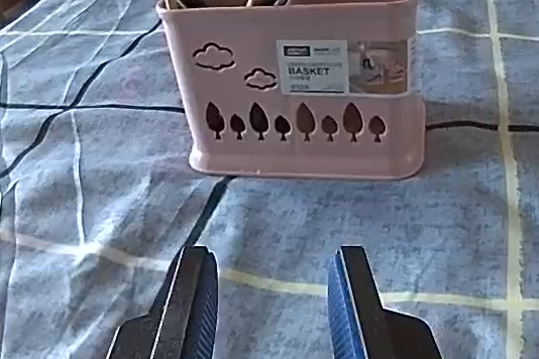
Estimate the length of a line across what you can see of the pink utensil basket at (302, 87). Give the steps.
True span: about 13.9 cm
Edge pixels: (170, 50), (413, 41)
Span in pixels = sqrt((413 - 170)^2 + (50 - 41)^2) = 243 px
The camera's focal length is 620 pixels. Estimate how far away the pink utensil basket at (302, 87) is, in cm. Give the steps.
Distance = focal length * true span / span in pixels = 620 * 13.9 / 243 = 35.5 cm
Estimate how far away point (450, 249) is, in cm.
30.0
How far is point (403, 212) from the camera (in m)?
0.331
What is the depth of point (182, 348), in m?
0.091
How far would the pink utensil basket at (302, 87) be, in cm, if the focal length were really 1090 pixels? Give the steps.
Distance = focal length * true span / span in pixels = 1090 * 13.9 / 243 = 62.3 cm
